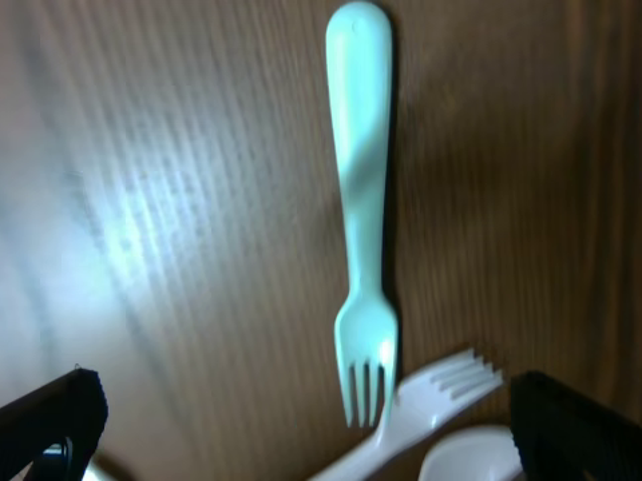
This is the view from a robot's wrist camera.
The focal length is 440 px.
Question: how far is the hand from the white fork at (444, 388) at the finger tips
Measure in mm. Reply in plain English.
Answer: The gap between the jaw tips and the white fork at (444, 388) is about 116 mm.

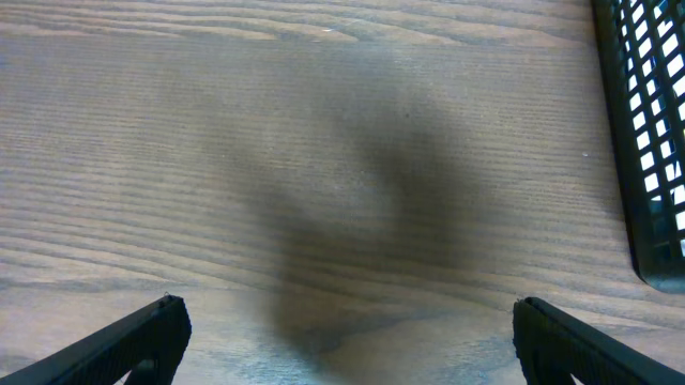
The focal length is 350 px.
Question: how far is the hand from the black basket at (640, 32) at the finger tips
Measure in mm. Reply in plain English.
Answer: The gap between the jaw tips and the black basket at (640, 32) is about 228 mm.

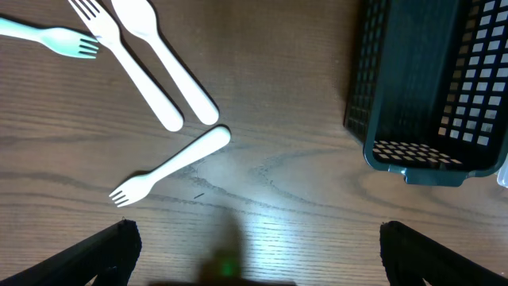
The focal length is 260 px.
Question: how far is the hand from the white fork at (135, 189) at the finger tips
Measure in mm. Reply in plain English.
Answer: The gap between the jaw tips and the white fork at (135, 189) is about 245 mm.

